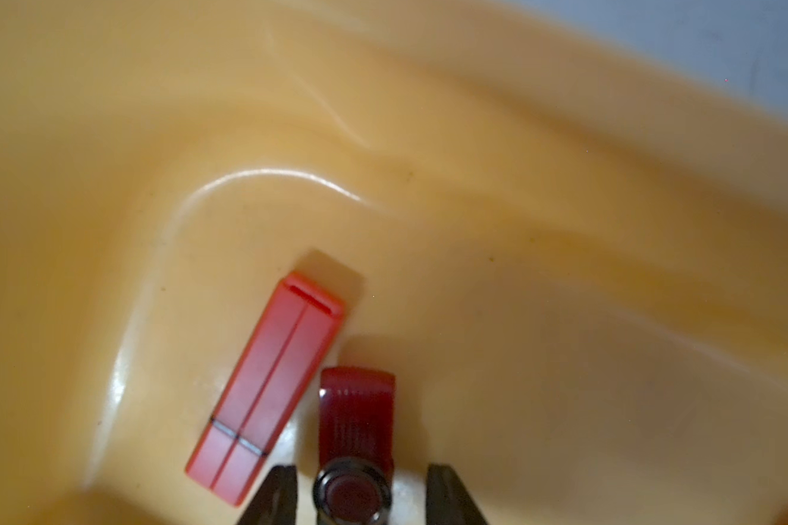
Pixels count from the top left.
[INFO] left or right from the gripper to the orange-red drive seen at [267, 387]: Left
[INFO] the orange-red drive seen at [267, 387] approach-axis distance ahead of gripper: 1 centimeter
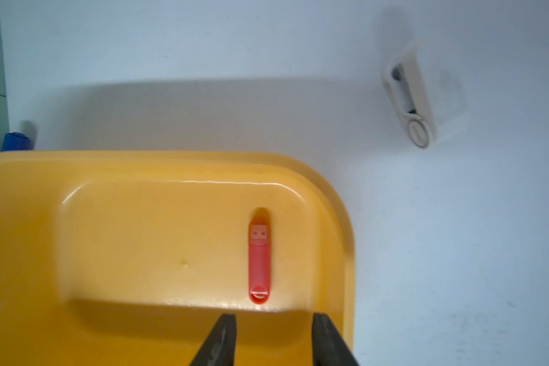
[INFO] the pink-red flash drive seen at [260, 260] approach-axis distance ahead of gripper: 8 centimeters
